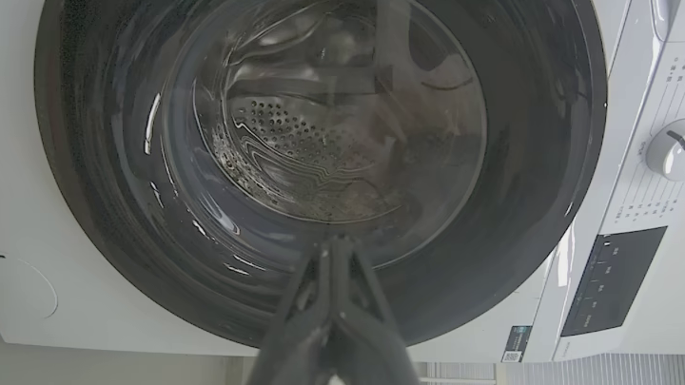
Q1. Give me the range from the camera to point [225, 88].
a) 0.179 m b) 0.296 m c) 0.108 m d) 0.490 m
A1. d

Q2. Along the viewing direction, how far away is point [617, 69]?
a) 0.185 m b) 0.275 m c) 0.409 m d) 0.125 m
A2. c

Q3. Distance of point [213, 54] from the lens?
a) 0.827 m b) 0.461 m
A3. b

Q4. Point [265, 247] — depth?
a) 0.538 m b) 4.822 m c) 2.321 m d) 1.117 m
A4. a

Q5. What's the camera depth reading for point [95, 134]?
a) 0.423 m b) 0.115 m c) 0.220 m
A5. a

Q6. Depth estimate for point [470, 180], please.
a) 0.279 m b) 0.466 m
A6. b

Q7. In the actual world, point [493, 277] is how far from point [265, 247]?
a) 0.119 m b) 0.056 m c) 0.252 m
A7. c

